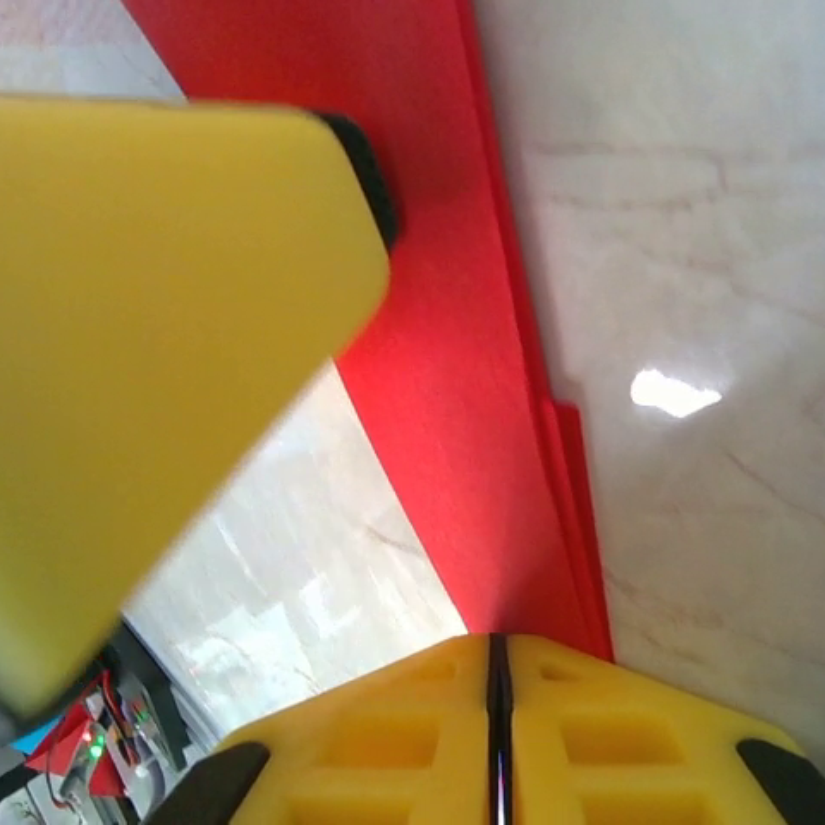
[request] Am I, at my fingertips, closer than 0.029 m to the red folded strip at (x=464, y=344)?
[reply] No.
